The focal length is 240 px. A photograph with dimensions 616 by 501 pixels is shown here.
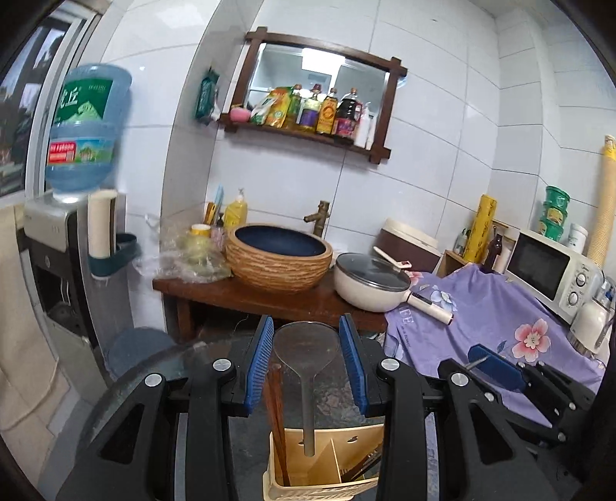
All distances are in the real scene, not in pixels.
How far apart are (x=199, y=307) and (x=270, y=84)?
1.01 m

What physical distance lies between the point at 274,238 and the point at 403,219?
2.119ft

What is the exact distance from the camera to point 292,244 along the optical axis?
977mm

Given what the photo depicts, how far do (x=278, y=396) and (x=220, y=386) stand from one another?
13.8cm

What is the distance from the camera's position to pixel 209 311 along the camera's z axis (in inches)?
33.17

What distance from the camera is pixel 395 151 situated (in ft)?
3.25

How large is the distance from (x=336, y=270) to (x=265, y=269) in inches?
9.96

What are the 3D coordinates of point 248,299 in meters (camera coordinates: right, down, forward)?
(-0.181, 0.123, 0.700)

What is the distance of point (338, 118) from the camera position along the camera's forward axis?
0.84 metres

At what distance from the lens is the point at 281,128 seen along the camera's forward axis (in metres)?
0.85

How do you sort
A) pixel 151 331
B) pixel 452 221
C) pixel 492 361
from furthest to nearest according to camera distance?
pixel 452 221 > pixel 151 331 > pixel 492 361

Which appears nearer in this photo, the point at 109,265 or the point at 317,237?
the point at 109,265

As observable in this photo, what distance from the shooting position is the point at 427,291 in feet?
2.55

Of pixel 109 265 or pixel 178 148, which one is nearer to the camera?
pixel 109 265

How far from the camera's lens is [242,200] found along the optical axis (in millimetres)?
998

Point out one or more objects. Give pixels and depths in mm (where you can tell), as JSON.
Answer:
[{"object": "water bottle", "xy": [87, 130]}, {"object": "white wall tiles", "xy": [423, 115], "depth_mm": 920}]

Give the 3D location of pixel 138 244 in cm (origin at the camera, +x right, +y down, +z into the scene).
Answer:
(-58.7, -5.0, 66.3)

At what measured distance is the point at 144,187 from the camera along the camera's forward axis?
1.984 feet
